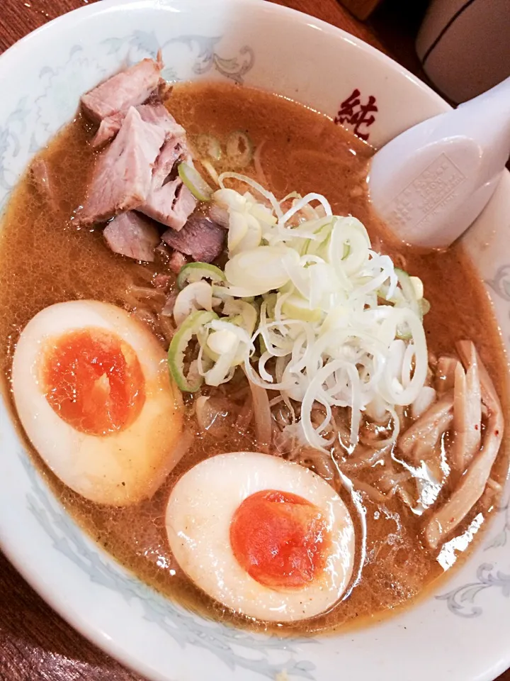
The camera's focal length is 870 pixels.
Question: The shredded white leek width? Round it. Tell me briefly.
Answer: Somewhere near 6 centimeters.

Question: Give me the width of the soft-boiled egg half seen at (97, 401), please. Round it. Tell me briefly.
Answer: Something like 4 centimeters.

Question: Quick question, how long is the shredded white leek? Round it. Tell me briefly.
Answer: Somewhere around 9 centimeters.

